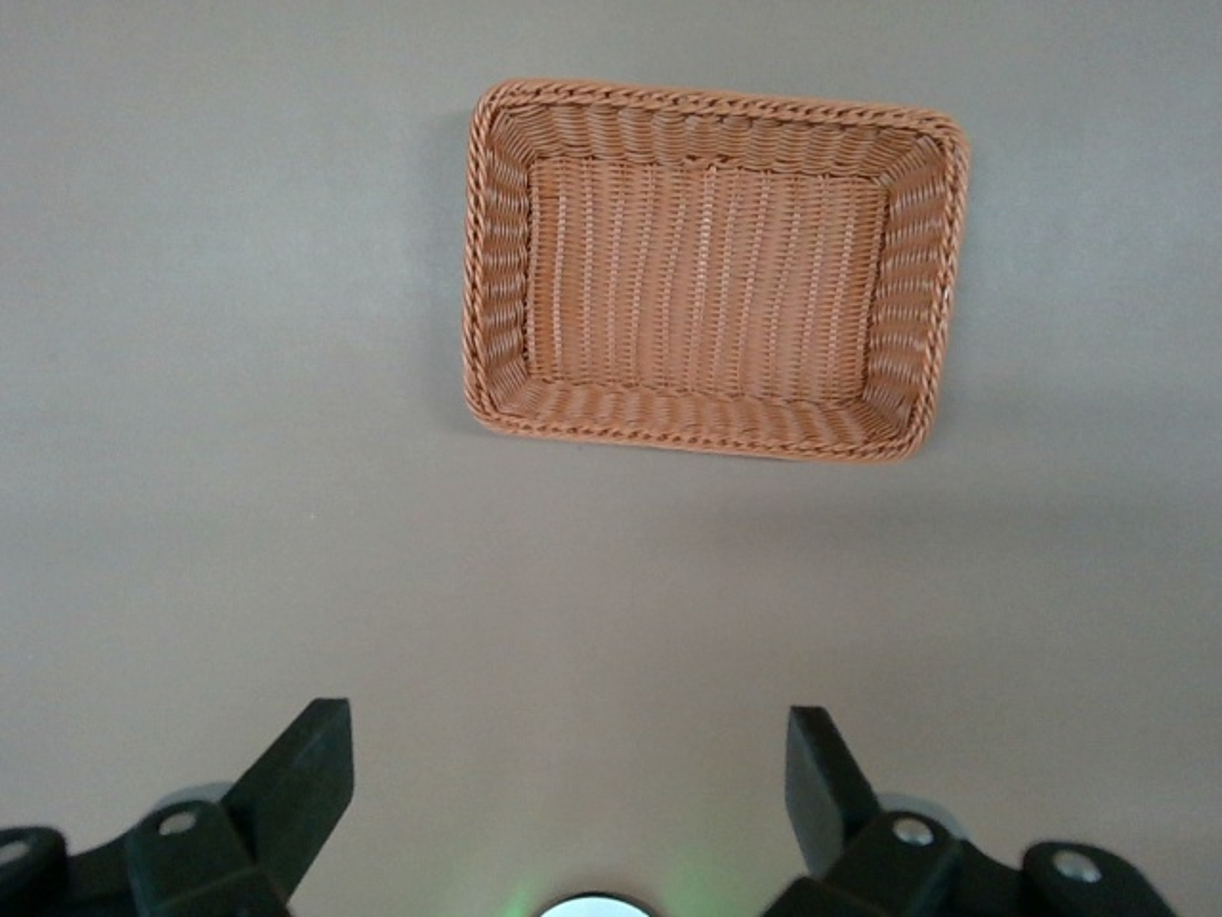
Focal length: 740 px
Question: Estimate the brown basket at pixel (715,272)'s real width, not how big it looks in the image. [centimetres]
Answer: It measures about 34.2 centimetres.

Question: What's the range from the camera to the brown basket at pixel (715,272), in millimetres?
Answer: About 575 millimetres.

